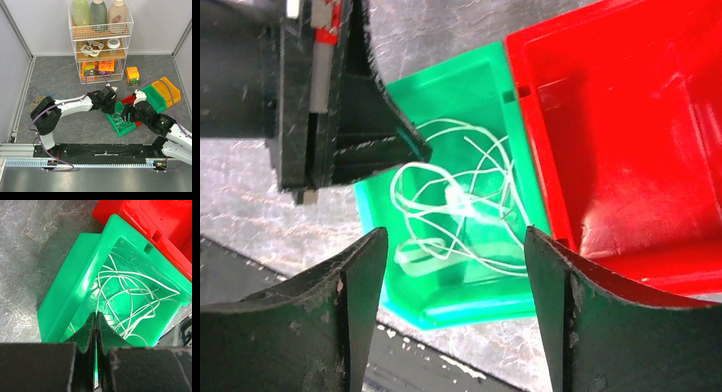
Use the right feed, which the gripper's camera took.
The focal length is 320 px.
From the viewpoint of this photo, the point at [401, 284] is 9 inches away.
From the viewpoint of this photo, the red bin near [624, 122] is 9 inches away.
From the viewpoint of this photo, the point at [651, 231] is 9 inches away.
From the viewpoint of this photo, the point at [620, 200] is 9 inches away.
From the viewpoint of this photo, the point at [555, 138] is 10 inches away.
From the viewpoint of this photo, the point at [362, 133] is 7 inches away.
